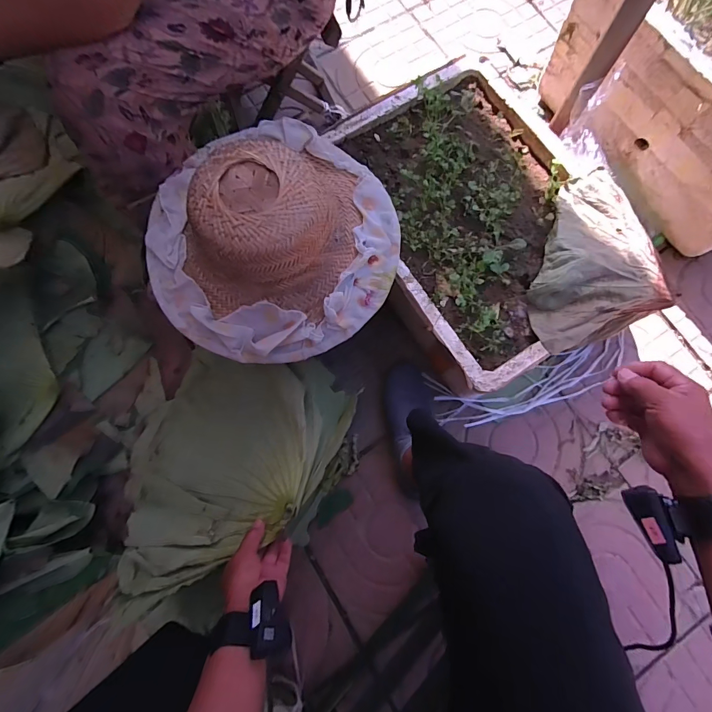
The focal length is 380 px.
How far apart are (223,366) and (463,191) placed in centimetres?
60.1

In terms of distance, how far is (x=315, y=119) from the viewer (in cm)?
90.7

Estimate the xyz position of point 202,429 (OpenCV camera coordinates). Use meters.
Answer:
(-0.311, 0.149, 0.822)

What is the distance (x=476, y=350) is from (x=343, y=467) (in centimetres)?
36.5

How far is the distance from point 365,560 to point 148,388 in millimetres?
591

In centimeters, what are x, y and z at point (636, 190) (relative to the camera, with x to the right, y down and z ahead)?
(66.0, -39.1, 81.4)

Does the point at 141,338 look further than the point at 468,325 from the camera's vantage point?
Yes

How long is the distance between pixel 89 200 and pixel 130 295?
0.247 m

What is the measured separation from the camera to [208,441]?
0.811 metres

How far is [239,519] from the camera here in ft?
2.184

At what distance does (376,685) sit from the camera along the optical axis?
70.7 cm

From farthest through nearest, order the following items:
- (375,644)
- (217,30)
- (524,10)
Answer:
1. (524,10)
2. (375,644)
3. (217,30)

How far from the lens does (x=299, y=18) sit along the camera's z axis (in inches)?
22.47

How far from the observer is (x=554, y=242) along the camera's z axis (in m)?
0.620

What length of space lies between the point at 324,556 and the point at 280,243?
62.7 centimetres

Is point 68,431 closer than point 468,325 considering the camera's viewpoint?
No

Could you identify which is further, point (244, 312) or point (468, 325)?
point (468, 325)

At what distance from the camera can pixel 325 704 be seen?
698mm

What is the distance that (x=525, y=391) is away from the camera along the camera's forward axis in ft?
2.599

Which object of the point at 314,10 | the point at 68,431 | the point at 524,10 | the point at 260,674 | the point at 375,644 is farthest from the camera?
the point at 524,10

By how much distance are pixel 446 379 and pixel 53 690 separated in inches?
34.59

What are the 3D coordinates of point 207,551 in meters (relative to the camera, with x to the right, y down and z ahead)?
(-0.236, 0.315, 0.653)

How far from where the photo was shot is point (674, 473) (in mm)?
372
